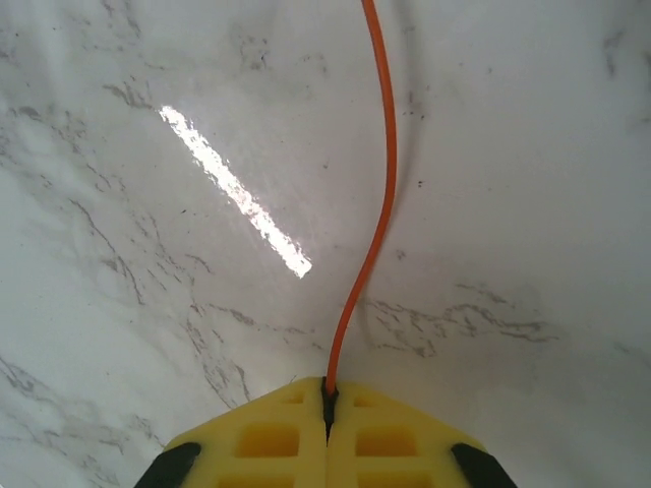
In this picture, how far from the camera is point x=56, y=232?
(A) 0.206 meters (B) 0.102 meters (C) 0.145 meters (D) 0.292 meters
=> B
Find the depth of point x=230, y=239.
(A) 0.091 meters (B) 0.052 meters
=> A
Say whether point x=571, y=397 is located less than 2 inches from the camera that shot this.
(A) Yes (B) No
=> B
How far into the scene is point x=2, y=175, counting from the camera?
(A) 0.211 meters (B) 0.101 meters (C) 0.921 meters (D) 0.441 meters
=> B
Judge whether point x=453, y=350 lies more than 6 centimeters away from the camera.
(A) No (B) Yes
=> B
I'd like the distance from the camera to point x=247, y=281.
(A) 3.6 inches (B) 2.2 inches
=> A
